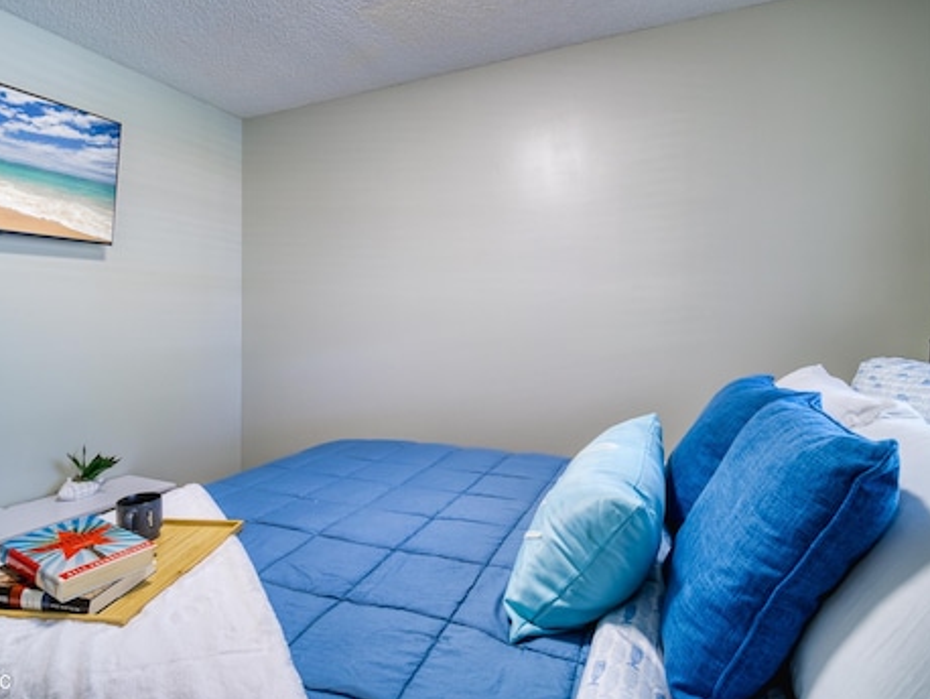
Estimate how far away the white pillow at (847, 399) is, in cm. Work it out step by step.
Endpoints: (798, 369), (921, 422)
Actual size: about 32.5 cm
Apparent size = sqrt((921 - 798)^2 + (422 - 369)^2) = 134 px
Focal length: about 500 px
Depth = focal length * actual size / apparent size = 500 * 32.5 / 134 = 121.3 cm
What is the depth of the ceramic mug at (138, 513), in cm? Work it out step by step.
Endpoints: (148, 492), (149, 540)
Actual size: about 11.9 cm
Apparent size = sqrt((149 - 148)^2 + (540 - 492)^2) = 48 px
Depth = focal length * actual size / apparent size = 500 * 11.9 / 48 = 124.0 cm
